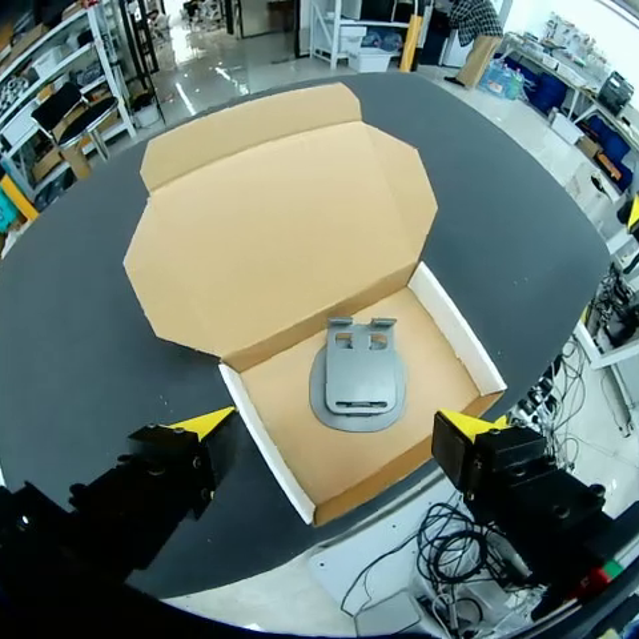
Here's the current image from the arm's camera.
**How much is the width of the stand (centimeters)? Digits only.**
8.3

